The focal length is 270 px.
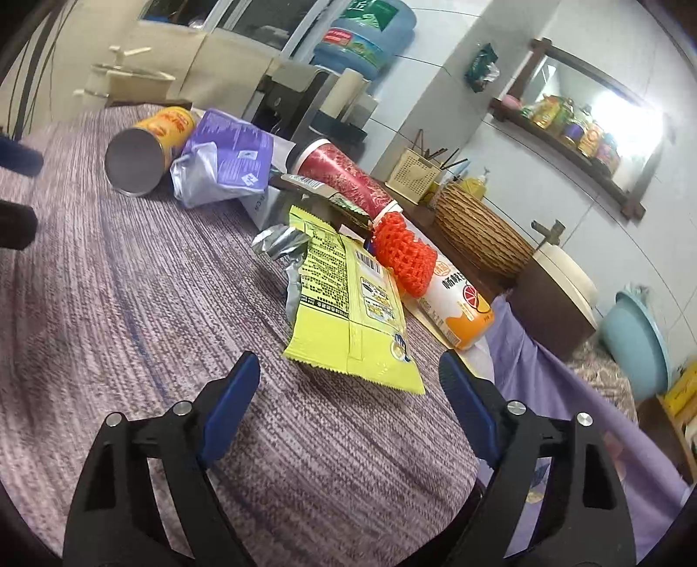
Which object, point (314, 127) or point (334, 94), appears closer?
point (334, 94)

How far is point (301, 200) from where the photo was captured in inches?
9.33

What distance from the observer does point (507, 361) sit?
1.561ft

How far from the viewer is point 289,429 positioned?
4.89 inches

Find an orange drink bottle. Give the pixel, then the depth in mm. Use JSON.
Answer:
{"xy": [456, 309], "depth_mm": 260}

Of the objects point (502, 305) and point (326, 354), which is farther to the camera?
point (502, 305)

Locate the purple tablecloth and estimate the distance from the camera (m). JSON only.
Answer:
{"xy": [130, 305], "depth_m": 0.118}

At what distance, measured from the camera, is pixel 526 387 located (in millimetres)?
424

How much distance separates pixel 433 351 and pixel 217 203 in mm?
268

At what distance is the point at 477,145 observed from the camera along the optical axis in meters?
0.95

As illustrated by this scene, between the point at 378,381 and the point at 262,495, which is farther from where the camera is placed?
the point at 378,381

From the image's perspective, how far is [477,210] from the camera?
0.59 meters

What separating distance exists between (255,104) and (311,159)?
0.81 meters

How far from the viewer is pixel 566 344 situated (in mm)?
416

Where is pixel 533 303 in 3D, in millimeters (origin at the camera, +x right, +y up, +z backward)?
(388, -45, -466)

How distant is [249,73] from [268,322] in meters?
1.07

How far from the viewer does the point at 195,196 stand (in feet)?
0.63

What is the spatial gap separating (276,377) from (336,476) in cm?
6.7

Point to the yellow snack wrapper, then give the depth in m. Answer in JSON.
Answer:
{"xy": [348, 314], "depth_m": 0.148}

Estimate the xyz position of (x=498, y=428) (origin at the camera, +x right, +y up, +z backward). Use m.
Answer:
(0.045, -0.044, -0.063)
